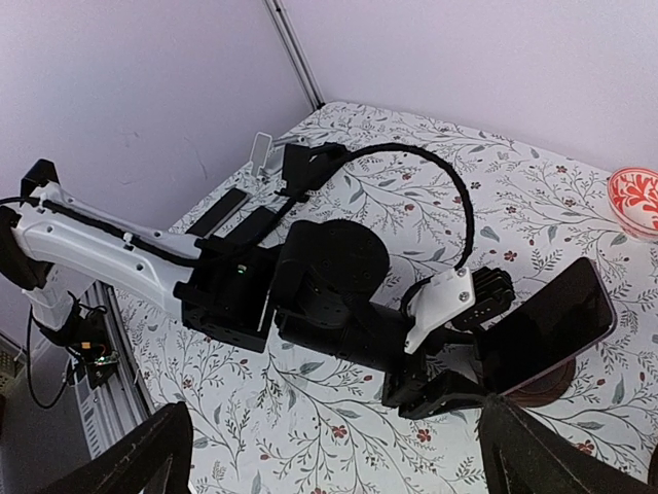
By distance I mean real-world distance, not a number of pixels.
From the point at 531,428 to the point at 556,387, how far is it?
10.91 inches

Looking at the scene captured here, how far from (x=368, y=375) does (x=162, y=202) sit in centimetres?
64.0

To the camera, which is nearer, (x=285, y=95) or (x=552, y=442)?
(x=552, y=442)

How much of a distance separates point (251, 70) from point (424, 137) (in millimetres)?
457

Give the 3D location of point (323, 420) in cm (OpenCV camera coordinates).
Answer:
(-0.8, 18.9, 34.6)

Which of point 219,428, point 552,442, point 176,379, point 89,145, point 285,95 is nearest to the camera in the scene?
point 552,442

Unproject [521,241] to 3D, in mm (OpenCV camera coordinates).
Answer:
(244, -5, 402)

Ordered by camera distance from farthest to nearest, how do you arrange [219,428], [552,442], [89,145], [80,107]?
[89,145] > [80,107] > [219,428] > [552,442]

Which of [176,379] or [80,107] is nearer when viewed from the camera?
[176,379]

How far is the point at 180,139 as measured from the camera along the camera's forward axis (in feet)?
2.40

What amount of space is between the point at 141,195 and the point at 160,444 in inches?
30.48

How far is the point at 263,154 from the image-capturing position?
0.69m

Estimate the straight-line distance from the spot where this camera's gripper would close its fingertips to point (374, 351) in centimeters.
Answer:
18.7

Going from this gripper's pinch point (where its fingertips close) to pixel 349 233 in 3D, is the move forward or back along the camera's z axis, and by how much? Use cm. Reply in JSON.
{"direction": "forward", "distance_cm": 14.2}

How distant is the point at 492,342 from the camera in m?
0.30

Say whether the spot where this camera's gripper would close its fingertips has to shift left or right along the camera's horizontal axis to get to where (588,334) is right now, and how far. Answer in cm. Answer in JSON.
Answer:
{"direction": "right", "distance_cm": 18.6}

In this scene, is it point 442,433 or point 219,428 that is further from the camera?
point 219,428

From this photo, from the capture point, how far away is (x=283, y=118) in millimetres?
884

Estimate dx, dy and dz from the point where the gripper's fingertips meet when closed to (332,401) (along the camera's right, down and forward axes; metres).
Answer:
(0.001, 0.119, 0.264)

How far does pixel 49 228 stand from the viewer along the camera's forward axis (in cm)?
22.9

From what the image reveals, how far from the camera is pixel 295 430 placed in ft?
1.14

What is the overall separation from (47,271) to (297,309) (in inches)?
11.71

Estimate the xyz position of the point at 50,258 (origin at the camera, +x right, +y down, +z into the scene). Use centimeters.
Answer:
(-24.8, 1.2, 24.3)

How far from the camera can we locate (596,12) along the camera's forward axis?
0.28 meters

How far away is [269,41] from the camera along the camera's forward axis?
76.3cm

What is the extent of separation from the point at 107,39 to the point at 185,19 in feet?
0.58

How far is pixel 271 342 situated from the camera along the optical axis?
0.44 m
